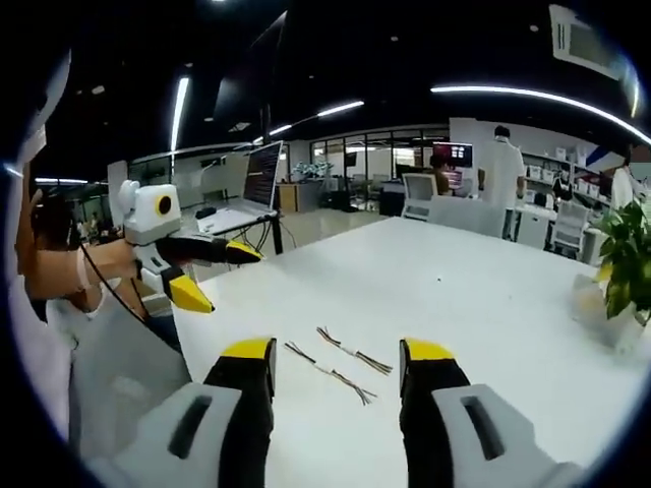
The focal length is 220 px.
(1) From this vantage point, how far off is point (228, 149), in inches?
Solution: It's roughly 192.6 in from the lens.
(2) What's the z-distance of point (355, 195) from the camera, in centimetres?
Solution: Approximately 516.9 cm.
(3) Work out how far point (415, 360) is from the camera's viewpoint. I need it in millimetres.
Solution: Maybe 82 mm.
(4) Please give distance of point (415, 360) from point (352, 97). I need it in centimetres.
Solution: Just about 489.4 cm.
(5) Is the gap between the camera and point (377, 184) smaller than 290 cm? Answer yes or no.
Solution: no
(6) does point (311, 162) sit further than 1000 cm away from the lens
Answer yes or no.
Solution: no
